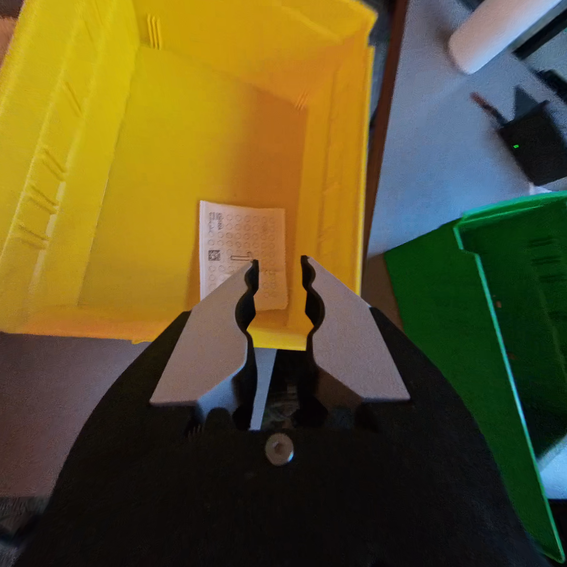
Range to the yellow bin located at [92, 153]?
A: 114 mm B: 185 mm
B: 185 mm
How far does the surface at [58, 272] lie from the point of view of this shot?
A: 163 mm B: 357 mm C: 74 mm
A: 163 mm
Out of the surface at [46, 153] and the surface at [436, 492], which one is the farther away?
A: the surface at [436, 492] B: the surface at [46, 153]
B: the surface at [46, 153]
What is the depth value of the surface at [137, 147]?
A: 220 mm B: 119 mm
A: 220 mm
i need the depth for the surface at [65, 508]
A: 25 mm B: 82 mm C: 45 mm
C: 45 mm
